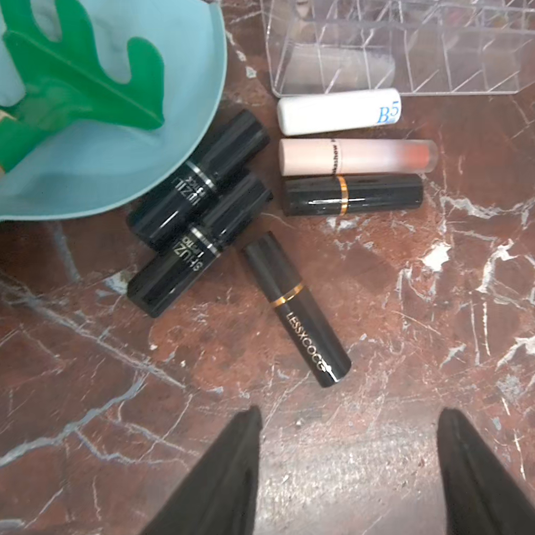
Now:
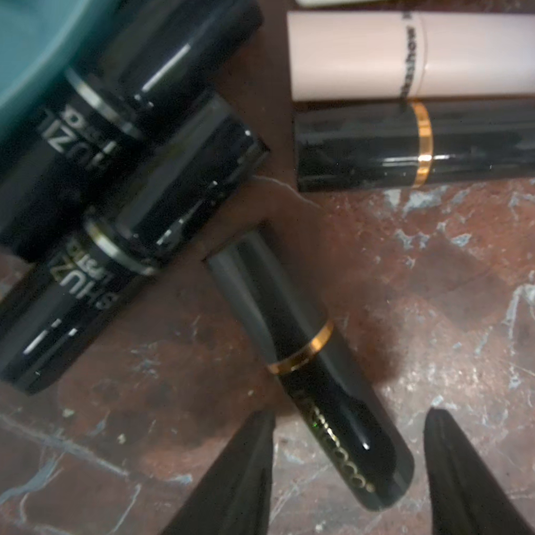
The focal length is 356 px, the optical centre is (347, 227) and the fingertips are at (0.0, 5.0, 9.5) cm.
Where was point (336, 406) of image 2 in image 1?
[309, 322]
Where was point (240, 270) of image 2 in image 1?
[258, 252]
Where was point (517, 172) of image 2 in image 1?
[391, 208]
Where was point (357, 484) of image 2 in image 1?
[321, 368]
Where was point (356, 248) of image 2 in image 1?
[314, 250]
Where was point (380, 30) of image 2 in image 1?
[321, 146]
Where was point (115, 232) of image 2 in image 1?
[205, 232]
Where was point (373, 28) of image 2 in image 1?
[318, 145]
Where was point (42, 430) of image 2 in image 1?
[137, 358]
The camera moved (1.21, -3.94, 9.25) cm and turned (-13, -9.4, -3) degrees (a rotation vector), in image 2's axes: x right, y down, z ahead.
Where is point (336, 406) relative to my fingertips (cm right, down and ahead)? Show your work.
In image 1: (309, 322)
Lens distortion: small
Corrected for the turn = (309, 322) rotated by (13, 9.4, 3) degrees = (365, 238)
Shift in y = 238 - 406 = -168 px
Pixels from centre = 238 - 227 = 11 px
Depth = (focal length × move down - pixels from centre × move ahead) / shift = (356 × (-3.94) - 11 × 9.25) / (-168) = (-1402.64 - 101.75) / (-168) = -1504.39 / (-168) = 9.0 cm
Right of the camera ≈ -0.3 cm
Down from the camera ≈ 4.2 cm
From the fingertips = (right, down, depth) - fingertips = (-0.3, 4.2, 9.0) - (0.0, 5.0, 9.5) = (-0.3, -0.8, -0.5) cm
Would the fingertips close on that exact spot? maybe
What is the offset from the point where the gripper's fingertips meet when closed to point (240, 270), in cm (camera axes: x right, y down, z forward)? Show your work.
In image 1: (258, 252)
Lens distortion: small
Corrected for the turn = (258, 252) rotated by (13, 9.4, 3) degrees = (319, 168)
Shift in y = 168 - 270 = -102 px
Pixels from centre = 168 - 227 = -59 px
Depth = (focal length × move down - pixels from centre × move ahead) / shift = (356 × (-3.94) - (-59) × 9.25) / (-102) = (-1402.64 - (-545.75)) / (-102) = -856.89 / (-102) = 8.4 cm
Right of the camera = (x - centre x) × depth / focal length = (240 - 347) × 8.4 / 356 = -2.5 cm
Down from the camera = (y - centre y) × depth / focal length = (270 - 227) × 8.4 / 356 = 1.0 cm
From the fingertips = (right, down, depth) - fingertips = (-2.5, 1.0, 8.4) - (0.0, 5.0, 9.5) = (-2.5, -4.0, -1.1) cm
Would the fingertips close on that exact spot? no
